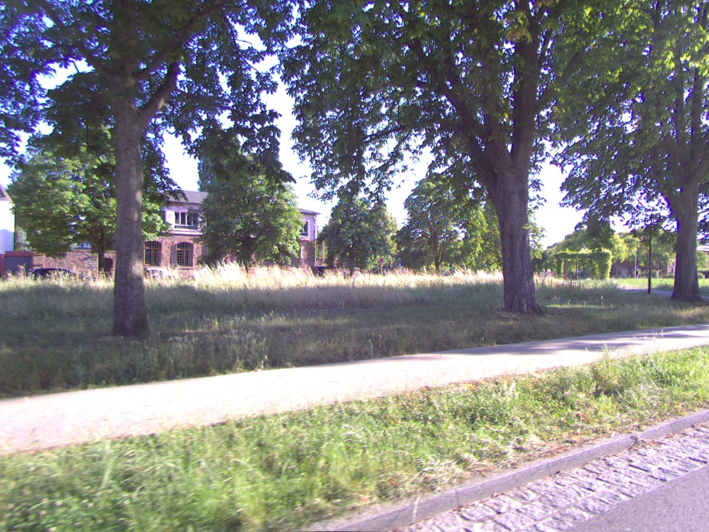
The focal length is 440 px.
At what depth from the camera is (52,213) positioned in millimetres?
25737

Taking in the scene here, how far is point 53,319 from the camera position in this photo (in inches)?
350

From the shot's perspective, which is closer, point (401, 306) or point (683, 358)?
point (683, 358)

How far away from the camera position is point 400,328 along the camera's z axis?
29.0 ft

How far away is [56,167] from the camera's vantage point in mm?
25152

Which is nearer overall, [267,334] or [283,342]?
[283,342]

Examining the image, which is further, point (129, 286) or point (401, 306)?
point (401, 306)

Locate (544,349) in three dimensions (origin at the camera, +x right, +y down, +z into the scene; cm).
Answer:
(339, 144, 793)

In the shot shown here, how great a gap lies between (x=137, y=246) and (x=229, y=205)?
25.7 meters

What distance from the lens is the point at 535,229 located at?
4732cm

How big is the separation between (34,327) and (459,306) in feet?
32.9

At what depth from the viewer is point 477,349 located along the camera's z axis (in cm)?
783

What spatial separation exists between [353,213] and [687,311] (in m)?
26.4

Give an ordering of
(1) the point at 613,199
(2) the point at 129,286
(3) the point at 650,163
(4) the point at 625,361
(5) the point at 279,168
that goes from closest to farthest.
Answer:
1. (4) the point at 625,361
2. (2) the point at 129,286
3. (5) the point at 279,168
4. (3) the point at 650,163
5. (1) the point at 613,199

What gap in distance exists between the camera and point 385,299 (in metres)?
15.0

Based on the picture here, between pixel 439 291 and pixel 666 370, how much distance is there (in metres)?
12.0

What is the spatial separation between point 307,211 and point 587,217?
35239mm

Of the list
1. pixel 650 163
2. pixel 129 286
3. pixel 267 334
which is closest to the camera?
pixel 129 286

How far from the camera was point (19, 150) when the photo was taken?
9413mm

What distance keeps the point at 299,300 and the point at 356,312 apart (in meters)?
3.85

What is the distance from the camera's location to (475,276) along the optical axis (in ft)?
78.7

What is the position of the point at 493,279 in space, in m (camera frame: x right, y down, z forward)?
(7.82, 0.72, 25.00)

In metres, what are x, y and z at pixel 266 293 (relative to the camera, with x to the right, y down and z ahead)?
(-2.71, 0.82, 13.24)
